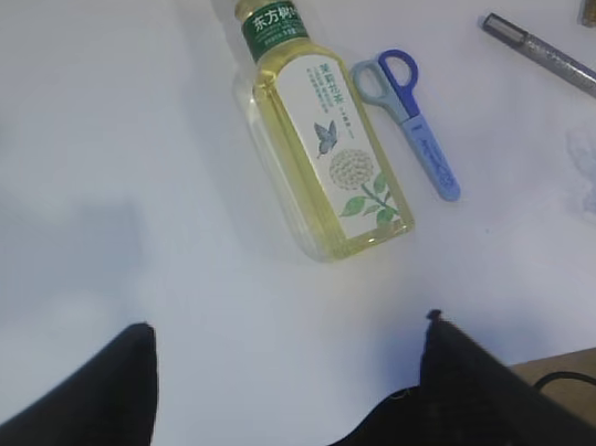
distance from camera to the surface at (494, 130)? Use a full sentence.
Measured from the camera, the surface at (494, 130) is 0.424 metres away.
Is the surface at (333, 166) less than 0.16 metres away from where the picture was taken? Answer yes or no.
no
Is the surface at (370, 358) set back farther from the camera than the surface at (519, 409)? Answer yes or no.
yes
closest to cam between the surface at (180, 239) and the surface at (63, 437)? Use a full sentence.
Between the surface at (180, 239) and the surface at (63, 437), the one more in the foreground is the surface at (63, 437).
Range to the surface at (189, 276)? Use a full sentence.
In camera coordinates, the surface at (189, 276) has a depth of 0.373 metres.
